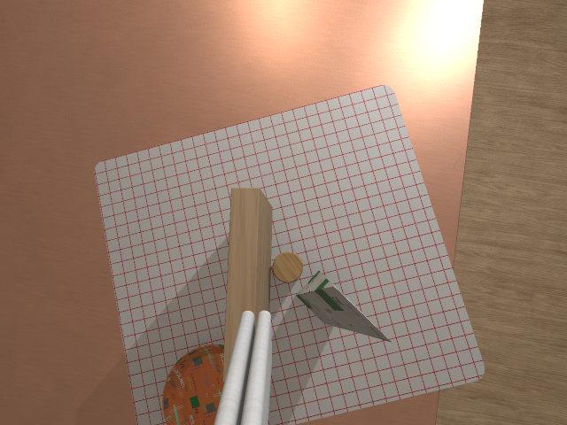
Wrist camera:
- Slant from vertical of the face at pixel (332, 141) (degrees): 90°
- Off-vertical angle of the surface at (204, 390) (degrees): 90°
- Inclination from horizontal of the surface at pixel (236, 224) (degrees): 0°
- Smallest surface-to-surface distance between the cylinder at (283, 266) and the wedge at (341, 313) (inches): 0.5 inches
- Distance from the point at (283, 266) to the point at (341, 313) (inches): 5.4 inches
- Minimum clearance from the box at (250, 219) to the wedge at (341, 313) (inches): 1.3 inches
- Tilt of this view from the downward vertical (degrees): 8°
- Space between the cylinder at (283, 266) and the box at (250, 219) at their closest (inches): 0.2 inches
